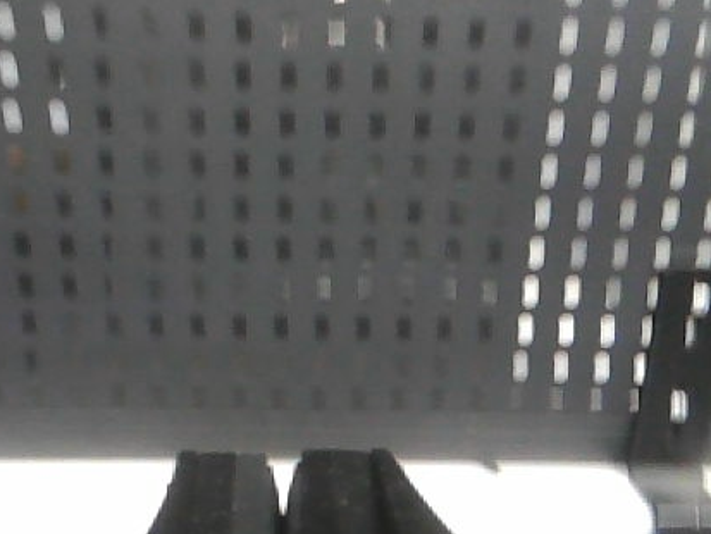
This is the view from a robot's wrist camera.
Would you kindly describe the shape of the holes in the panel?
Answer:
The holes are small upright slots, roughly rectangular.
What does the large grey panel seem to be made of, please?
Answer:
Possibly metal or plastic
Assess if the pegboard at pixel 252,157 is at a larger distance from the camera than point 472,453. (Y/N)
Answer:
N
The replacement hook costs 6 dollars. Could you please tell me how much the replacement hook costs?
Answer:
6 dollars
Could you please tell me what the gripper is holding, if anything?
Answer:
The gripper doesn't appear to be holding anything.
